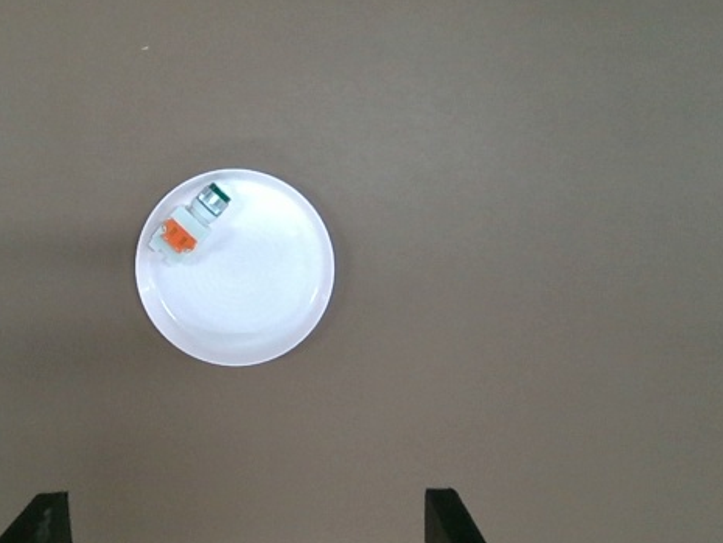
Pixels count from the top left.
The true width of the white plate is 18.4 cm.
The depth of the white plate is 57.7 cm.
